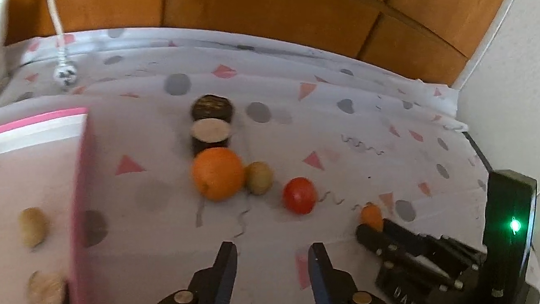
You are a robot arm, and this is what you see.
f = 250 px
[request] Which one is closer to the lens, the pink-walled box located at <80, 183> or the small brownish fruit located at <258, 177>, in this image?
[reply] pink-walled box
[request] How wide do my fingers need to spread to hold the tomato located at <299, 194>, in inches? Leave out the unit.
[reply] 1.2
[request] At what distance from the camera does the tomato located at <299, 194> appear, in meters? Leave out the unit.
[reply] 0.203
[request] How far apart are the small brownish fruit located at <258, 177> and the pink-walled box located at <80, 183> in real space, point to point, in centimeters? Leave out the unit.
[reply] 14.2
